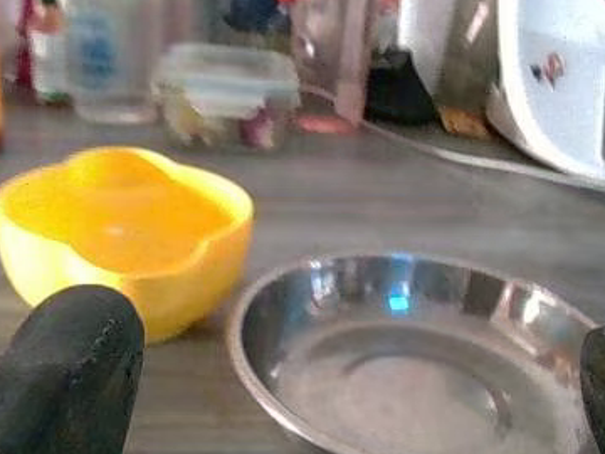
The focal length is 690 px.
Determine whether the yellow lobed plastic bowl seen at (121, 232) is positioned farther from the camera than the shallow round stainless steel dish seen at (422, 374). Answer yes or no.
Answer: Yes
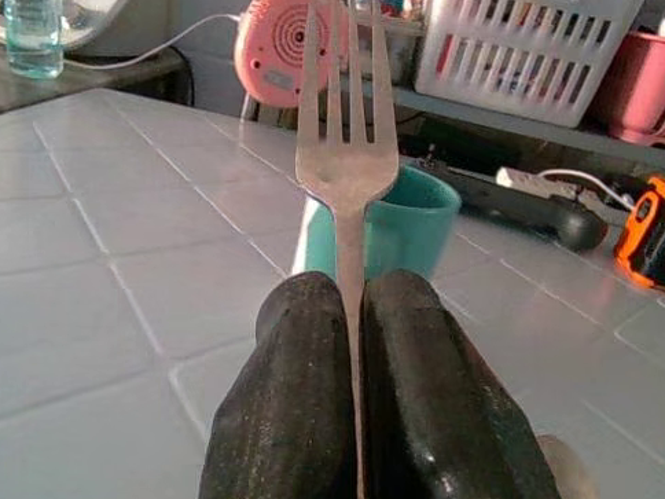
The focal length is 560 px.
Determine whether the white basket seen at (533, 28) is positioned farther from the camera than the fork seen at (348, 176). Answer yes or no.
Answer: Yes
